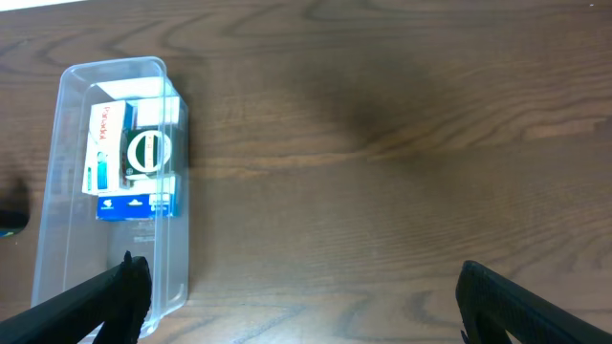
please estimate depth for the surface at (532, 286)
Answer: Around 15.1 inches
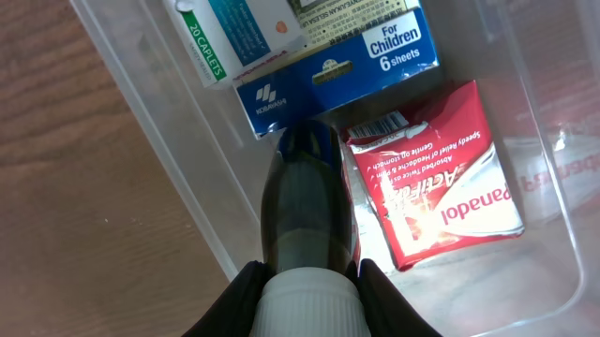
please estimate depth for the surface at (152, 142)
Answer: Around 8.1 inches
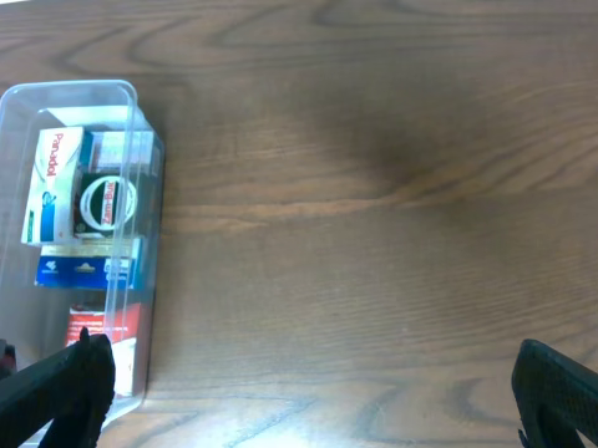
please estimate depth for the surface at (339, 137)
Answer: Around 18.1 inches
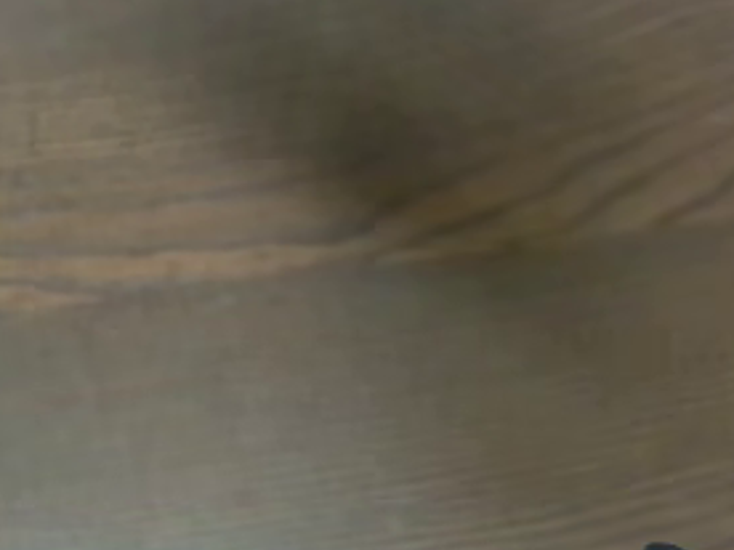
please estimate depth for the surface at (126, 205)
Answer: Around 17.2 inches
